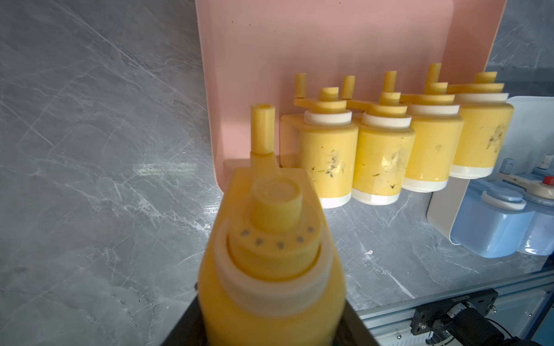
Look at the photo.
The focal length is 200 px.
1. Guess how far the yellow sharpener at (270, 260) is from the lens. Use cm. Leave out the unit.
4.8
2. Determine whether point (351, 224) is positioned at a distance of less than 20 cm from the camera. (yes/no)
no
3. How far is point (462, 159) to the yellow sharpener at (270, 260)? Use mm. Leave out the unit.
221
